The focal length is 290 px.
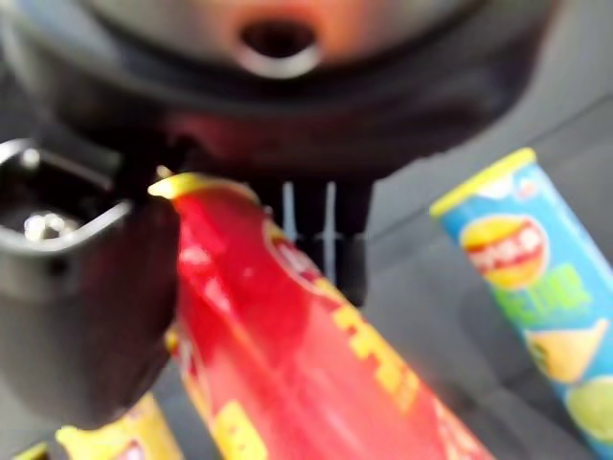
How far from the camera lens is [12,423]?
416 millimetres

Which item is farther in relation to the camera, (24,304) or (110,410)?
(110,410)

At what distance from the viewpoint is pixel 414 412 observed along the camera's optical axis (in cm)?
7.7

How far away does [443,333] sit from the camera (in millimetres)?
309

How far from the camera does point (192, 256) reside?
0.088m

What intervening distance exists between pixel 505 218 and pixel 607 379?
0.111 m

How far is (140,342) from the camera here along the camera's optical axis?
76 millimetres

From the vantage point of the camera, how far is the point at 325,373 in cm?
7.4

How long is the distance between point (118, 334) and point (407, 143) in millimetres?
77

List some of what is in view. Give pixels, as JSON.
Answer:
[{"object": "red can", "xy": [316, 364]}]

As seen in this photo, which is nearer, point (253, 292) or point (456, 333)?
point (253, 292)

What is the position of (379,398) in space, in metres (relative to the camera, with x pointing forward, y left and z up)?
(0.075, -0.019, -0.041)

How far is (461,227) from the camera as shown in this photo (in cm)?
19.9

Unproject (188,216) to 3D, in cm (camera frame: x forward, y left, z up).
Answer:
(9.2, 3.7, 0.8)

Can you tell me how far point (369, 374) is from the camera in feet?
0.253

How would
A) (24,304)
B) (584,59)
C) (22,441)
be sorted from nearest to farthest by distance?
(24,304) < (584,59) < (22,441)

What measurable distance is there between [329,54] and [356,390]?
7.4 centimetres
